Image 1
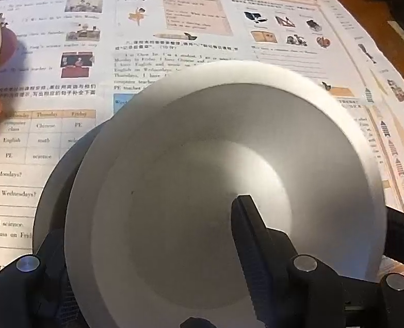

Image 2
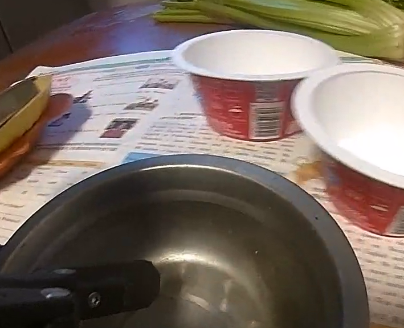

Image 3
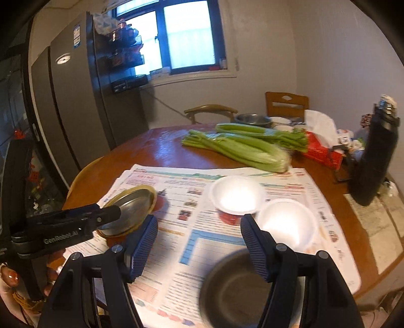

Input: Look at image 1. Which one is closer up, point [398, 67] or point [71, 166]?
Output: Point [71, 166].
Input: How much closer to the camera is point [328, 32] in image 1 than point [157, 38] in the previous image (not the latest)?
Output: 157 mm.
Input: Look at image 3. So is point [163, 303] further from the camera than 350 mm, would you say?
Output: No.
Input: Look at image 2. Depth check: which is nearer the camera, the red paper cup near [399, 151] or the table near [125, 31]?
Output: The red paper cup.
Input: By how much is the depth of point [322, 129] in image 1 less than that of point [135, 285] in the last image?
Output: 83 mm.
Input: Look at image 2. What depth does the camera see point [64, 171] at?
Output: 242 mm.
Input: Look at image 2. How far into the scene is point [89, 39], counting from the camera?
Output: 562 mm.
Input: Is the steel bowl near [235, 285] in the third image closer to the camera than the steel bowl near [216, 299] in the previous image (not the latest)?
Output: No.
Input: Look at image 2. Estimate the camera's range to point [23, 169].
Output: 261 mm.
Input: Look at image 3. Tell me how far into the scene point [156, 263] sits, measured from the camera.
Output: 231 mm.
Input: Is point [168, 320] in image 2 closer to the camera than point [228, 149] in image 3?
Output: Yes.
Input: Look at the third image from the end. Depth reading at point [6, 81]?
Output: 199 mm.
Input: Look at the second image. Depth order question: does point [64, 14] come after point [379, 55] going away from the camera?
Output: Yes.
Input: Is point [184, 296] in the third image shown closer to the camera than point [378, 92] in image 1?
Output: Yes.
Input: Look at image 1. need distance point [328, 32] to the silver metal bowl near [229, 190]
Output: 272 mm.
